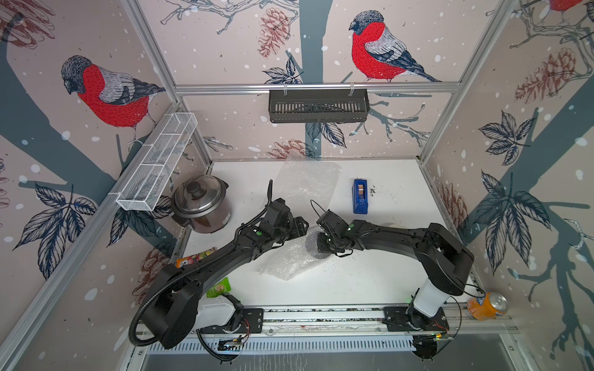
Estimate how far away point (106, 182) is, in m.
0.665
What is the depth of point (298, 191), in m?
1.089
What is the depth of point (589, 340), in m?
0.537
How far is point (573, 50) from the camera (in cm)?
53.4
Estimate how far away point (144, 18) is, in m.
0.760
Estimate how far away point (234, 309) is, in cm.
63.7
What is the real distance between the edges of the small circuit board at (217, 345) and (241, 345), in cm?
8.1
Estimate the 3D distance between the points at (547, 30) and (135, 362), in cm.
151.7
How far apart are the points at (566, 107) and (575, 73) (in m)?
0.077
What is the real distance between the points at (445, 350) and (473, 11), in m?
1.112
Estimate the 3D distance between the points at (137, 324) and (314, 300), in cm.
55.6
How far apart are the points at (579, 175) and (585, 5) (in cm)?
38.8
